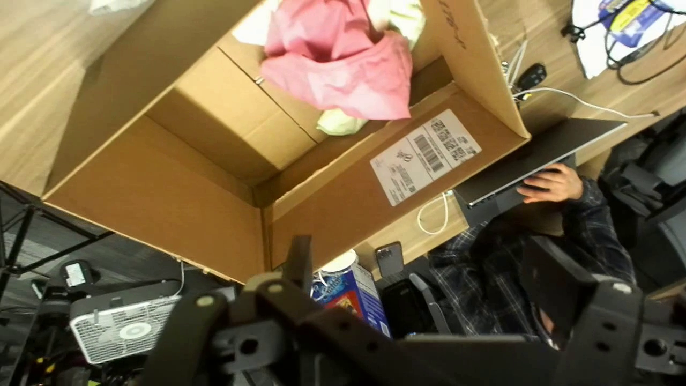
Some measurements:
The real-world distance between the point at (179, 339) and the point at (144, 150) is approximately 563 mm.
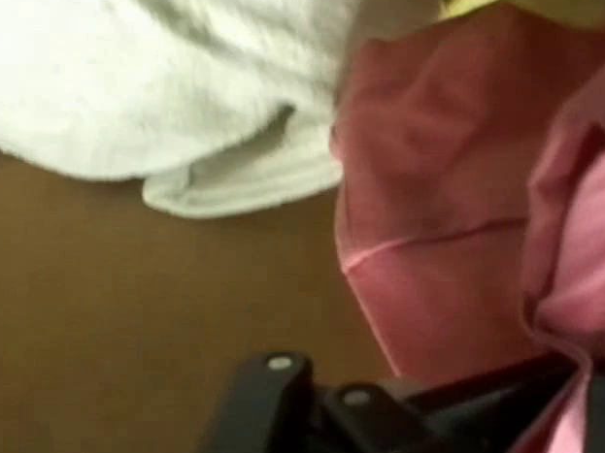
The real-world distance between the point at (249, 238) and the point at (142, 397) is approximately 62 mm.
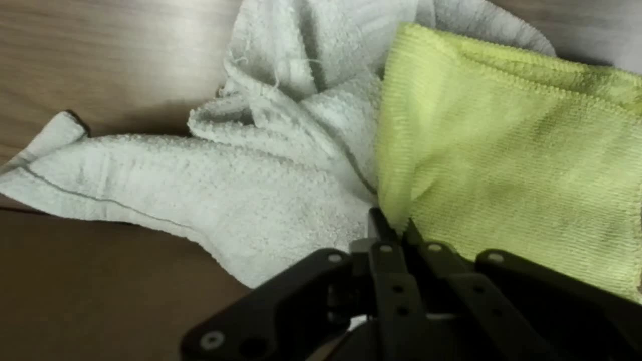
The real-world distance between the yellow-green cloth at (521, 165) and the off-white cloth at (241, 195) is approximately 139 mm.
